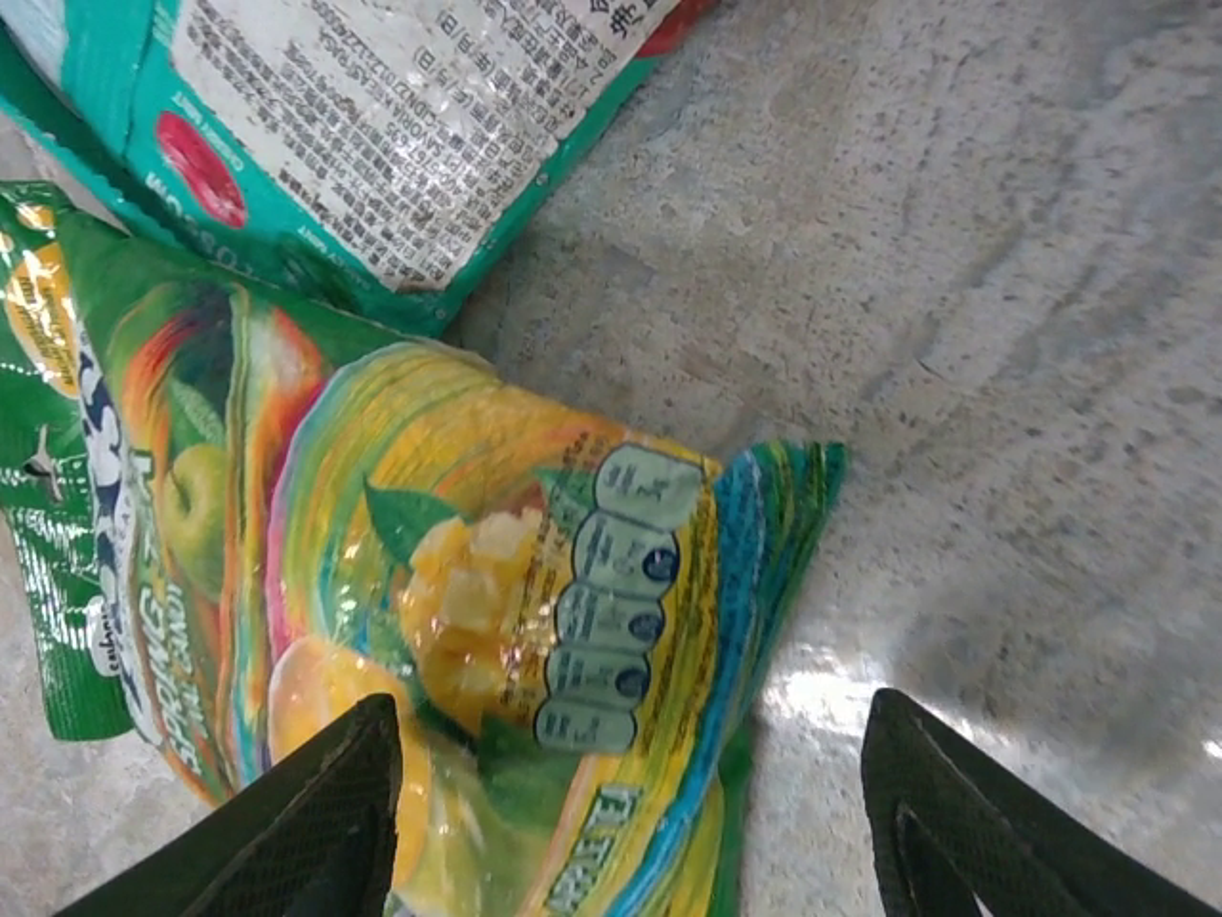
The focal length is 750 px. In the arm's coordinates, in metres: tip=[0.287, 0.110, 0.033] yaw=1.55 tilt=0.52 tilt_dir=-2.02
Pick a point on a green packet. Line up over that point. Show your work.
Green packet: pixel (461, 633)
Going straight down, the gripper lands at: (634, 732)
Error right in the image: about -0.015 m
Error up in the image: about 0.016 m
Image right, in the arm's axes = (cos(yaw), sin(yaw)) = (cos(1.55), sin(1.55)) = (0.021, 1.000)
Image up, in the arm's axes = (-sin(yaw), cos(yaw)) = (-1.000, 0.021)
Move = error right * image right + error up * image up = -0.015 * (0.021, 1.000) + 0.016 * (-1.000, 0.021) = (-0.016, -0.015) m
New position = tip + move = (0.287, 0.110) + (-0.016, -0.015) = (0.271, 0.095) m
Length of the move = sqrt((-0.016)^2 + (-0.015)^2) = 0.022 m
Lined up already (within 0.02 m)? 0.022 >= 0.02, so no
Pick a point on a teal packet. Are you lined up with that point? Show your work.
Teal packet: pixel (365, 134)
Going straight down, the gripper lands at: (634, 732)
Error right in the image: about -0.040 m
Error up in the image: about 0.074 m
Image right, in the arm's axes = (cos(yaw), sin(yaw)) = (cos(1.55), sin(1.55)) = (0.021, 1.000)
Image up, in the arm's axes = (-sin(yaw), cos(yaw)) = (-1.000, 0.021)
Move = error right * image right + error up * image up = -0.040 * (0.021, 1.000) + 0.074 * (-1.000, 0.021) = (-0.075, -0.038) m
New position = tip + move = (0.287, 0.110) + (-0.075, -0.038) = (0.212, 0.072) m
Length of the move = sqrt((-0.075)^2 + (-0.038)^2) = 0.084 m
Lined up (within 0.02 m)? 0.084 >= 0.02, so no
